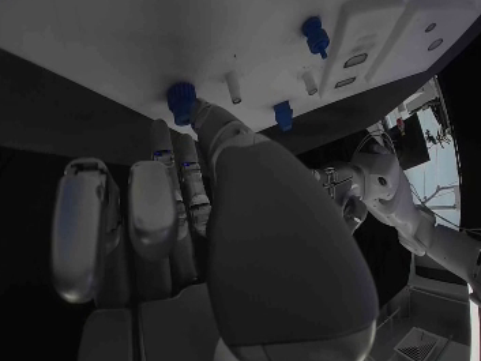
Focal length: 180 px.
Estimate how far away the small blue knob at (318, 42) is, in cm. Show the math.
Actual span ≈ 2.3 cm
Endpoints: (308, 19), (325, 58)
Span in the image = √((325 − 308)² + (58 − 19)²) = 43 px
Distance = focal length × actual span ÷ span in the image = 180 × 2.3 ÷ 43 = 9.6 cm
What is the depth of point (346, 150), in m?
1.188
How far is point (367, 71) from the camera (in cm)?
16.3
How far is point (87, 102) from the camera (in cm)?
10.3
